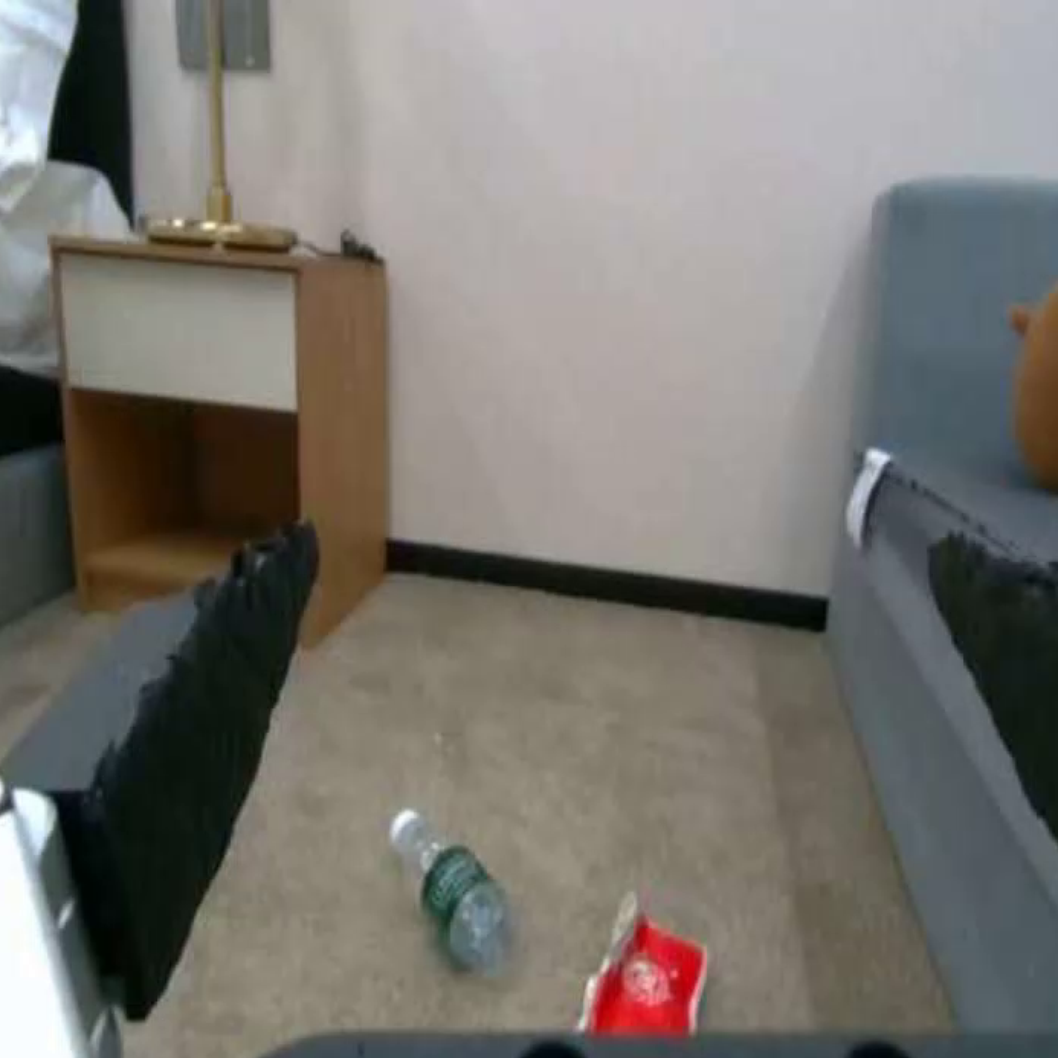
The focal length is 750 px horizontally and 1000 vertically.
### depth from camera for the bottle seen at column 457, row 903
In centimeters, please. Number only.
64.3

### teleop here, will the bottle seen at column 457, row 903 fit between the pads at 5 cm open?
No.

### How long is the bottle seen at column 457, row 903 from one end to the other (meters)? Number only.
0.153

